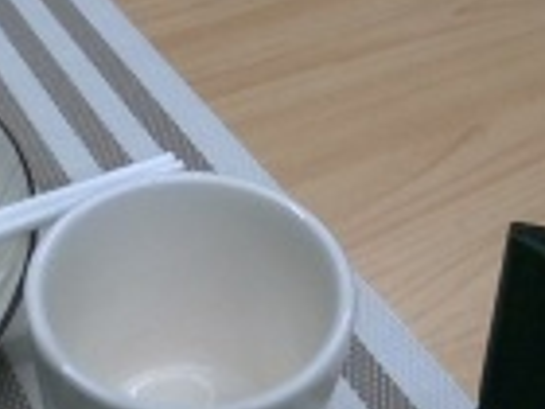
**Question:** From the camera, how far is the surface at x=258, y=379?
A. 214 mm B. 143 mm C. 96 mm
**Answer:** A.

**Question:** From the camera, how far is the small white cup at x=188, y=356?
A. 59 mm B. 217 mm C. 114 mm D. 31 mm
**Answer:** B.

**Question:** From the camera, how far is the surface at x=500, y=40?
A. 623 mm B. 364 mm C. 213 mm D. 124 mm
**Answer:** B.

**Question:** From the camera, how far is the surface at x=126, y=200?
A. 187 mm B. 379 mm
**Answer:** A.

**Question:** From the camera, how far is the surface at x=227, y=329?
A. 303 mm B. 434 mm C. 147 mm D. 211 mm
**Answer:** D.

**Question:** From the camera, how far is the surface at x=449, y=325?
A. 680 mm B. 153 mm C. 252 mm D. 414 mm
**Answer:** C.

